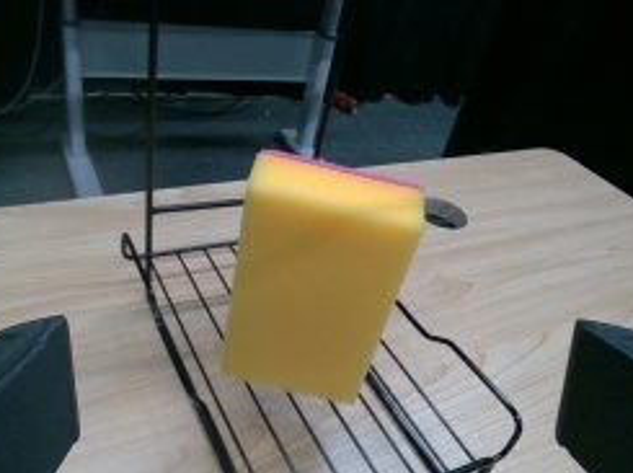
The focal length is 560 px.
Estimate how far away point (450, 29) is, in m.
2.204
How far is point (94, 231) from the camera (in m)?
0.402
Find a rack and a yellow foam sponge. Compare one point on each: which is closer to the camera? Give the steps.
Rack: at (321, 461), depth ≈ 29.4 cm
Yellow foam sponge: at (334, 218), depth ≈ 21.1 cm
Compare the depths: 21.1 < 29.4
Closer to the camera: yellow foam sponge
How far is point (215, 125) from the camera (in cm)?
194.0
